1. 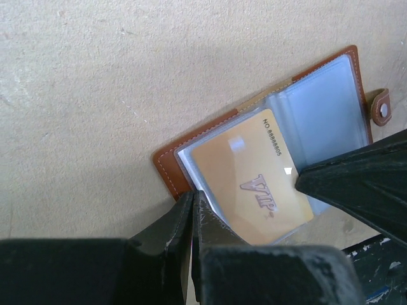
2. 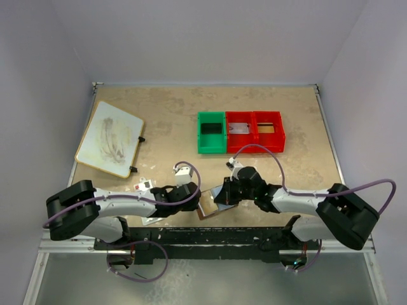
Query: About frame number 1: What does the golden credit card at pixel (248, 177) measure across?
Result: 5.6 cm.
